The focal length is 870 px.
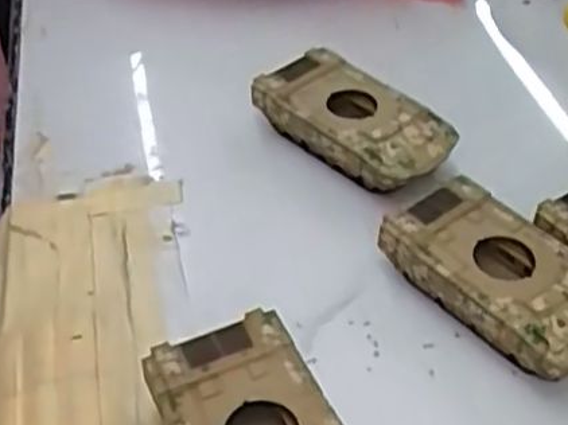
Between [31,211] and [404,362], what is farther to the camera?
[31,211]

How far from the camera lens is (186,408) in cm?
29.4

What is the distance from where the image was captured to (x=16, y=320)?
0.346 meters

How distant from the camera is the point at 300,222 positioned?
38.6 centimetres

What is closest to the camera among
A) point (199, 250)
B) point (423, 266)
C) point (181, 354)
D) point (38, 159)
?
point (181, 354)

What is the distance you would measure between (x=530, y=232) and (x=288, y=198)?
10.9 cm

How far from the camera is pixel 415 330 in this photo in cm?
34.4

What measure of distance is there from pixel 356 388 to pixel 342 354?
0.016 meters

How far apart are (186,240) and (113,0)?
255mm

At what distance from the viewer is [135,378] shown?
323 mm

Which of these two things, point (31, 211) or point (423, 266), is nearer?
point (423, 266)

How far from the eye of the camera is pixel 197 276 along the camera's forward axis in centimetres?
36.7

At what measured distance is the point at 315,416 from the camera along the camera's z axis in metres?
0.292

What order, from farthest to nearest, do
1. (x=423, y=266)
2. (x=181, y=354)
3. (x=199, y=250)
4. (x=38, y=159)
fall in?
(x=38, y=159) → (x=199, y=250) → (x=423, y=266) → (x=181, y=354)

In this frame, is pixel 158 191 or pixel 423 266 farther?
pixel 158 191

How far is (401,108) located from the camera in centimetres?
40.8

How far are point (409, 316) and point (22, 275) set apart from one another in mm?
160

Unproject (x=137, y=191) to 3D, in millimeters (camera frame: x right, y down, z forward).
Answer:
(-67, -10, 406)

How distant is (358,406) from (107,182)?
16.3 centimetres

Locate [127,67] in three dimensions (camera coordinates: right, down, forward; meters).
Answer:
(-0.118, -0.110, 0.663)

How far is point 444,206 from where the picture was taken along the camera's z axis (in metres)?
0.362

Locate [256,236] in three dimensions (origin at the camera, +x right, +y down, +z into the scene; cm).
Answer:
(-1.2, 1.0, 38.2)

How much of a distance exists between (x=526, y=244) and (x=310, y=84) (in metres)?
0.136
